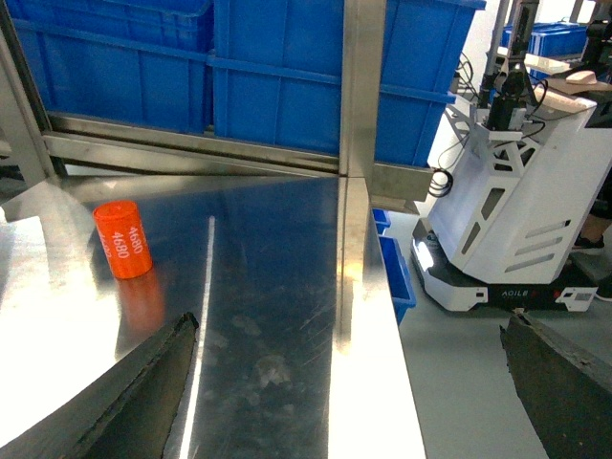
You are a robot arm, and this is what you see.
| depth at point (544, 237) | 139.3 centimeters |
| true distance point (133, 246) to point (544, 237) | 142.6 centimeters |
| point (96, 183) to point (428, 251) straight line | 135.5 centimeters |
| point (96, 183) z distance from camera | 72.6 centimeters |
